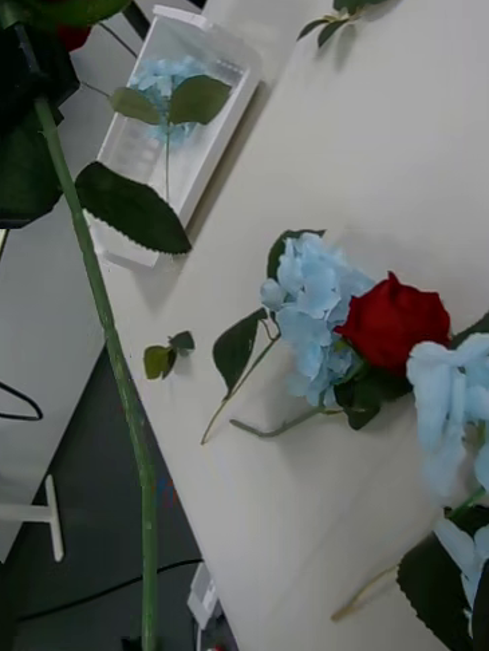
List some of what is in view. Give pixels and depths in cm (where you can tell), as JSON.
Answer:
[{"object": "long stem", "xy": [117, 356]}, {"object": "blue flower", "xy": [172, 87], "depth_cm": 83.5}]

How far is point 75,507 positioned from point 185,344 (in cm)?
253.3

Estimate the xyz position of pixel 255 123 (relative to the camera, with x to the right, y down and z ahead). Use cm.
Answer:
(1.5, -28.7, 74.3)

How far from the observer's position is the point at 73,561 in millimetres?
2795

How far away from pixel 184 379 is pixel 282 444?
0.23 metres

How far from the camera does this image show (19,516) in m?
3.07

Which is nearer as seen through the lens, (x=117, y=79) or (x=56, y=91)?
(x=56, y=91)

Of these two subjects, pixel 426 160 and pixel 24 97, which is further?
pixel 426 160

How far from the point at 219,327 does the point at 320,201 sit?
0.22 meters

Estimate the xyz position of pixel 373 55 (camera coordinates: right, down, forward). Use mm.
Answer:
(141, -296, 572)

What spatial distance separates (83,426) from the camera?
10.123 ft

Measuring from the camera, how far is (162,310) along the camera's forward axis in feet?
2.79

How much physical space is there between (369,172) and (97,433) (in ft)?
8.70

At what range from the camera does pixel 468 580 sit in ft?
0.95

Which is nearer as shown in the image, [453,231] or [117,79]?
[453,231]

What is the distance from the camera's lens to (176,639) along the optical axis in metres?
1.89

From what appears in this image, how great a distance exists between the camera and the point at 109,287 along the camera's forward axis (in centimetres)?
107.5

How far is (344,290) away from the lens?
469 millimetres
